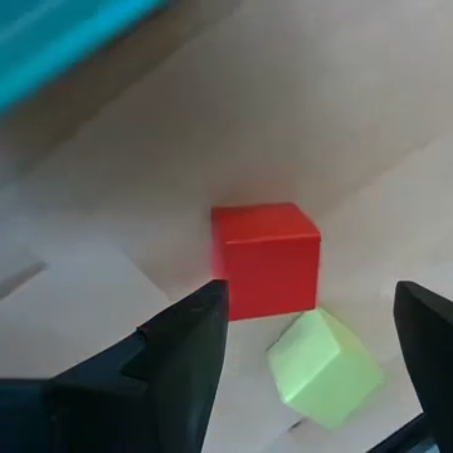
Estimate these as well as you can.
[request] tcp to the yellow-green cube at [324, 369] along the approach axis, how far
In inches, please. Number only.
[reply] 0.9
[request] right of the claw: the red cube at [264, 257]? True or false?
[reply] False.
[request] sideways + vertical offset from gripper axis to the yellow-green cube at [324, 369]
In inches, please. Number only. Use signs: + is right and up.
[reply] 0.2, -1.6
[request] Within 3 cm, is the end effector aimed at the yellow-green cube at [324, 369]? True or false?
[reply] False.
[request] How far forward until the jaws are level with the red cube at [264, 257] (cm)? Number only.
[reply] 1.7
